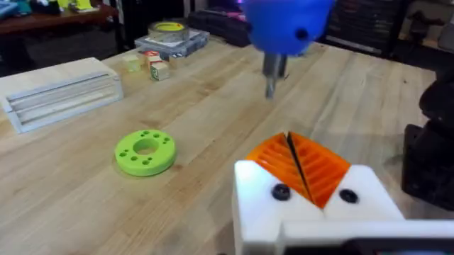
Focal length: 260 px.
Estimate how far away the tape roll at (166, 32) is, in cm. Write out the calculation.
True size ≈ 10.8 cm
Edge pixels: (148, 32), (188, 32)
Apparent size = 188 - 148 = 40 px
Depth = focal length × true size / apparent size = 260 × 10.8 / 40 = 70.2 cm
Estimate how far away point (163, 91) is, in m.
0.564
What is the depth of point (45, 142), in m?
0.410
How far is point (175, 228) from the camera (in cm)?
31.0
